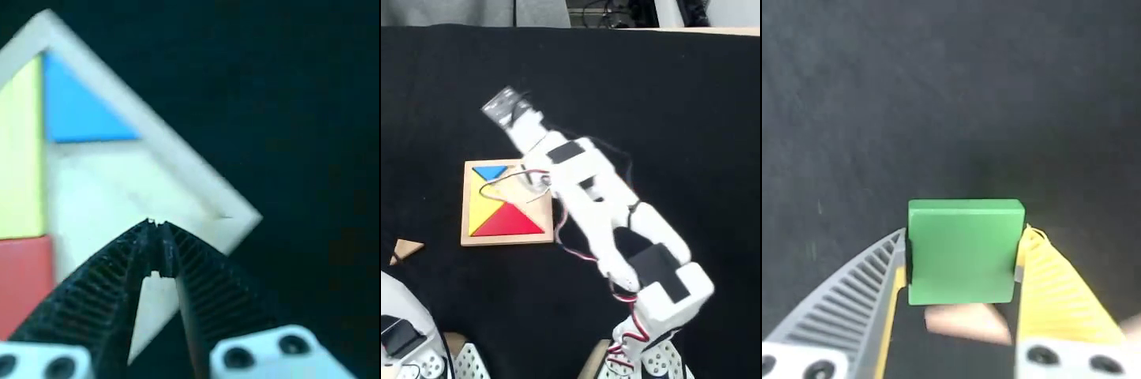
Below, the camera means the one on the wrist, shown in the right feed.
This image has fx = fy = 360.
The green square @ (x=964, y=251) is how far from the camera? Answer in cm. The camera is 13 cm from the green square @ (x=964, y=251).
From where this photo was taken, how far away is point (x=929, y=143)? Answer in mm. Depth: 140 mm.
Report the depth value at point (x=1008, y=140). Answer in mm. 140 mm from the camera.
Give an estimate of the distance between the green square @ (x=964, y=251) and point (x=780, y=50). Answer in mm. Around 93 mm.
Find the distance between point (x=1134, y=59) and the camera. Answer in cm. I'd say 12 cm.
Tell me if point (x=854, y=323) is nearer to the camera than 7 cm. no
